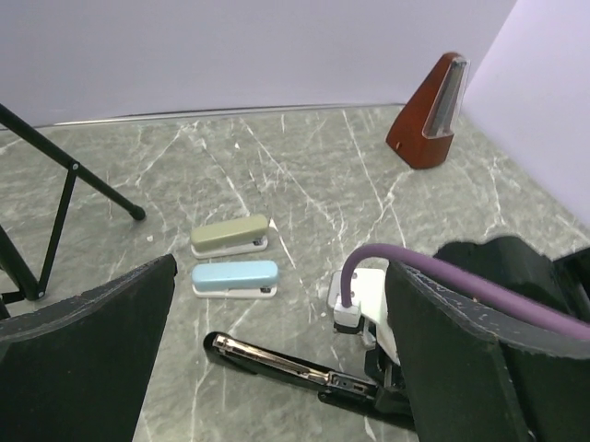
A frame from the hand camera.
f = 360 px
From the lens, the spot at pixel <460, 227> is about 62.7 centimetres away.
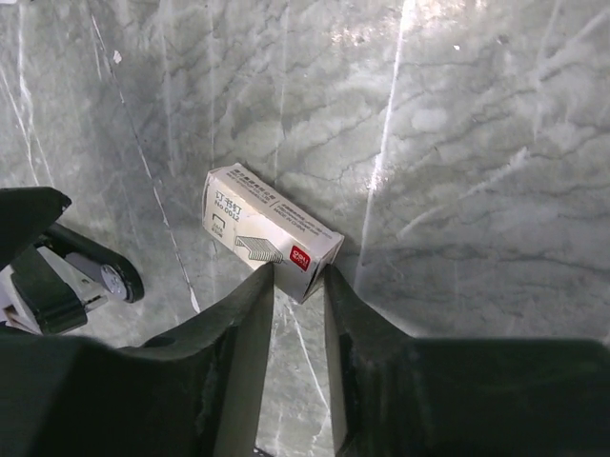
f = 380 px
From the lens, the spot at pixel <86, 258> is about 27.9 centimetres away.
